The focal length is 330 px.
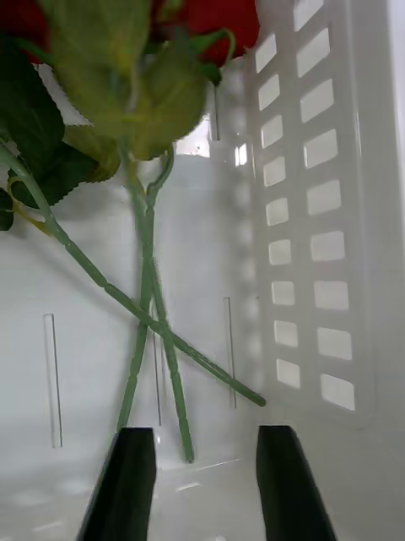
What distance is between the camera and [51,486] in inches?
7.02

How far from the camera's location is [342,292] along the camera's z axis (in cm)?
16.2

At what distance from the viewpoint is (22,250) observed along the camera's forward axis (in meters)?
0.18

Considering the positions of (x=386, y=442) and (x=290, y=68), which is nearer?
(x=386, y=442)

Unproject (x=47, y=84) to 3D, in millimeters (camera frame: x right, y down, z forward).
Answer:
(-84, -105, 183)

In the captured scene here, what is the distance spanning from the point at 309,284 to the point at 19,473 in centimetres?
18.5

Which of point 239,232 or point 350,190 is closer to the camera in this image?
point 350,190

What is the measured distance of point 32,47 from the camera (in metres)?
0.16

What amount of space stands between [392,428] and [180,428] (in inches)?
4.51

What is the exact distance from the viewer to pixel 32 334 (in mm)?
178

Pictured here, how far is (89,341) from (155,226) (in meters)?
0.08

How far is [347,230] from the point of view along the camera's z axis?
158mm

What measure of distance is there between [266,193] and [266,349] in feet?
0.33

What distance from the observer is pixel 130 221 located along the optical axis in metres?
0.20

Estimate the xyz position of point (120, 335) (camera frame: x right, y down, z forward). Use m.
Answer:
(-0.045, 0.037, 0.193)

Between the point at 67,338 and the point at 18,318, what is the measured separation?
0.090 feet

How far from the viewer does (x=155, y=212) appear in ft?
0.66

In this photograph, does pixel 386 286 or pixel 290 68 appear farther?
pixel 290 68

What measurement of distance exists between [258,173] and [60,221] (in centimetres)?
12.5

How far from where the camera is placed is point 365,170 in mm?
148

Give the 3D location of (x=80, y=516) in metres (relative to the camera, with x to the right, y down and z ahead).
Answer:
(-0.062, 0.129, 0.172)
